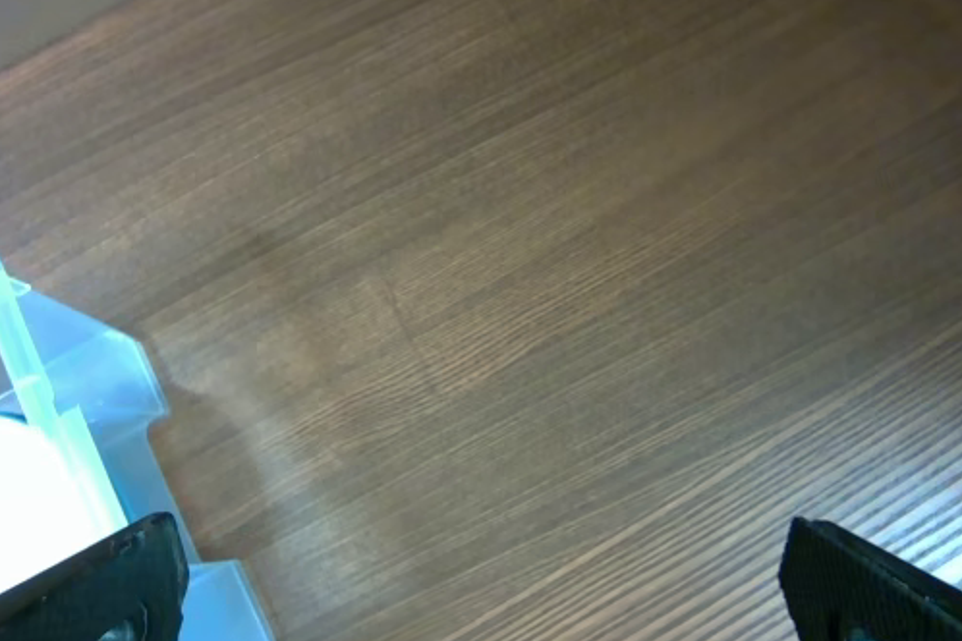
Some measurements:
The TCP must translate sideways to align with the container @ (51, 363), by 0.214 m to the left.
The depth of the container @ (51, 363) is 0.296 m.
